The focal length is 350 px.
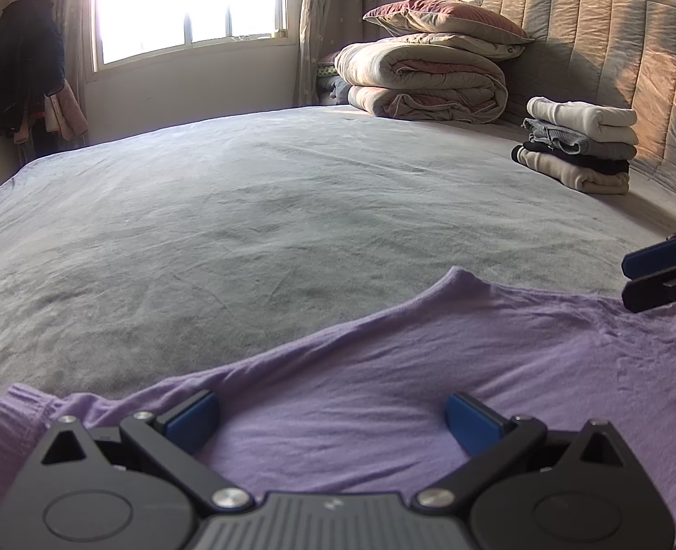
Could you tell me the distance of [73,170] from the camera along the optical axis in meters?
0.749

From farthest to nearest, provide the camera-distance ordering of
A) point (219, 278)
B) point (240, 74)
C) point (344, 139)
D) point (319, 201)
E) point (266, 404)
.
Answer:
point (240, 74), point (344, 139), point (319, 201), point (219, 278), point (266, 404)

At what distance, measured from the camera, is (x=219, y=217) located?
333 mm

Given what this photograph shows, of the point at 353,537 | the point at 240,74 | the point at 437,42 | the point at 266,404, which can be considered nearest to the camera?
the point at 353,537

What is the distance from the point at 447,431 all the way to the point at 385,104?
1.133m

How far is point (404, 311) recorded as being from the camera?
0.621ft

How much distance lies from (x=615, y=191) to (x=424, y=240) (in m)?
0.526

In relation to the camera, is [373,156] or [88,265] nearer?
[88,265]

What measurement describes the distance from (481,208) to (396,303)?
0.710 ft

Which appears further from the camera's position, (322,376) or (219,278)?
(219,278)

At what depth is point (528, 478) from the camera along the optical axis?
5.5cm

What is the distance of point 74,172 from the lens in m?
0.710

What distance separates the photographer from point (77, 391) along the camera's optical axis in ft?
0.459

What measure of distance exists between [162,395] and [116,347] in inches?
2.65

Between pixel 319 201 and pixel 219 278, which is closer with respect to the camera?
pixel 219 278

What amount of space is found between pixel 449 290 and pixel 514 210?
0.229m

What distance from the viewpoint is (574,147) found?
45.9cm

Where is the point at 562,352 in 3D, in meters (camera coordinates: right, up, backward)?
(0.125, -0.040, -0.163)

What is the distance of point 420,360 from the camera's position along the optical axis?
0.527 ft

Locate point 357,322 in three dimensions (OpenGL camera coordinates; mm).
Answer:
(10, -25, -184)

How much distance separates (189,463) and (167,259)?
229 millimetres

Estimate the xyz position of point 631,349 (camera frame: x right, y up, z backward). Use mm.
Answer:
(188, -41, -163)

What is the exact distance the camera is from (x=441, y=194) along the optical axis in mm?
394
